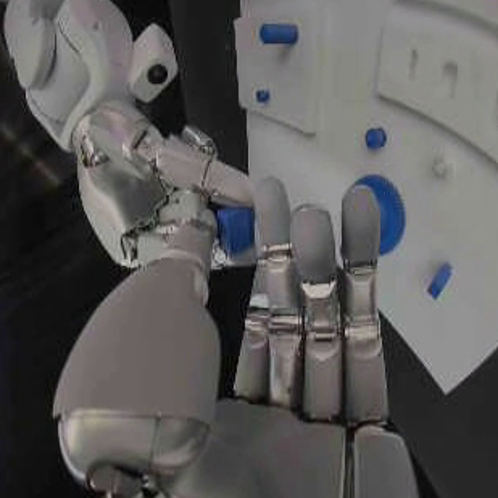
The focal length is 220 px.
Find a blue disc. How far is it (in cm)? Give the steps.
Pixel: (384, 211)
Opposite edges: (373, 174), (398, 246)
Size in the image = sqrt((398 - 373)**2 + (246 - 174)**2) = 76 px
Real size ~ 5.5 cm
Depth = focal length * real size / size in the image = 220 * 5.5 / 76 = 15.9 cm
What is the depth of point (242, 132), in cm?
33.9
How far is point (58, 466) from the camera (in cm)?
40.5
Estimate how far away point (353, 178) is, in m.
0.185
